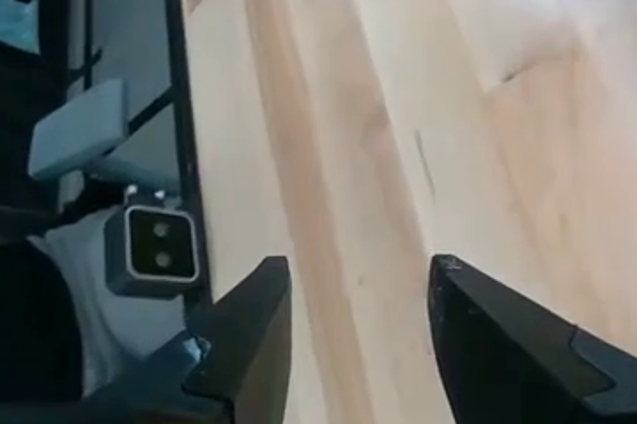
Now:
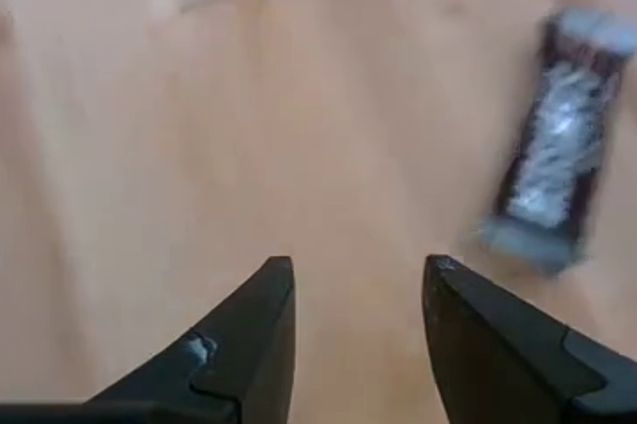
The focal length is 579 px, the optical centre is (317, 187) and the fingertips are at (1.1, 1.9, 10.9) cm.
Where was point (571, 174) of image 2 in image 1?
out of view
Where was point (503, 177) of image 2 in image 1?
out of view
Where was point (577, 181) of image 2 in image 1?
out of view
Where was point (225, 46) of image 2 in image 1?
[541, 109]
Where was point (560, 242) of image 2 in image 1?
out of view
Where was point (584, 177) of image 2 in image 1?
out of view
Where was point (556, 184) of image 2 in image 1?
out of view
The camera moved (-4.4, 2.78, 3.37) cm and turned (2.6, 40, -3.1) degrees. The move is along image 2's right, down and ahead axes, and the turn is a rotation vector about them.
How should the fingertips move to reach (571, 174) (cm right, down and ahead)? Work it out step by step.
In image 1: out of view, so can't triangulate
Depth ≈ 16.1 cm
Right of the camera = (x - centre x) × depth / focal length = (571 - 317) × 16.1 / 579 = 7.1 cm
Down from the camera = (y - centre y) × depth / focal length = (174 - 187) × 16.1 / 579 = -0.4 cm
From the fingertips = (right, down, depth) - fingertips = (7.1, -0.4, 16.1) - (1.1, 1.9, 10.9) = (6.0, -2.3, 5.2) cm
Would closing now pinch that exact spot? no
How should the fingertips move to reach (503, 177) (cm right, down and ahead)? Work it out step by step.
In image 1: out of view, so can't triangulate
Depth ≈ 17.1 cm
Right of the camera = (x - centre x) × depth / focal length = (503 - 317) × 17.1 / 579 = 5.5 cm
Down from the camera = (y - centre y) × depth / focal length = (177 - 187) × 17.1 / 579 = -0.3 cm
From the fingertips = (right, down, depth) - fingertips = (5.5, -0.3, 17.1) - (1.1, 1.9, 10.9) = (4.4, -2.2, 6.2) cm
Would closing now pinch that exact spot? no
